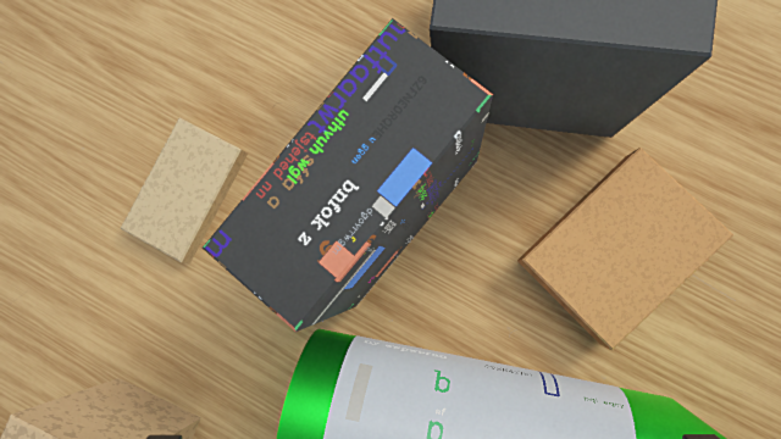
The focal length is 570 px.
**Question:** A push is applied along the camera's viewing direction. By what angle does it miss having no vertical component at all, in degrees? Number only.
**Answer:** 82

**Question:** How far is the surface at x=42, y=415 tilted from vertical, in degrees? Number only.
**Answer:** 0

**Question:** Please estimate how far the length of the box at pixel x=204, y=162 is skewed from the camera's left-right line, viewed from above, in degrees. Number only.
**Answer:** 62

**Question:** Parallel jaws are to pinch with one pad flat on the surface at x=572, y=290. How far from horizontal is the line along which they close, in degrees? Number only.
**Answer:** 90

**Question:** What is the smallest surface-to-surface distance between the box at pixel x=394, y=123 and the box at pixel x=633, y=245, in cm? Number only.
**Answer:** 3.9

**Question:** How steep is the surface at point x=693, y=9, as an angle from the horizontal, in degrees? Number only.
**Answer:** 0

